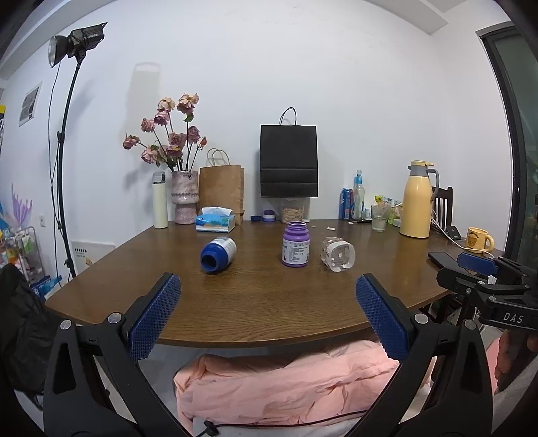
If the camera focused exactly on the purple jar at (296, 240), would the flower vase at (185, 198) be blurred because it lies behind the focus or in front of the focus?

Behind the focus.

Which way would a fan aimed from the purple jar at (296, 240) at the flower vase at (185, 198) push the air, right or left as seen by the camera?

Left.

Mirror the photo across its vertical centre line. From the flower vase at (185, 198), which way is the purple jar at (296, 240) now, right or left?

Left.

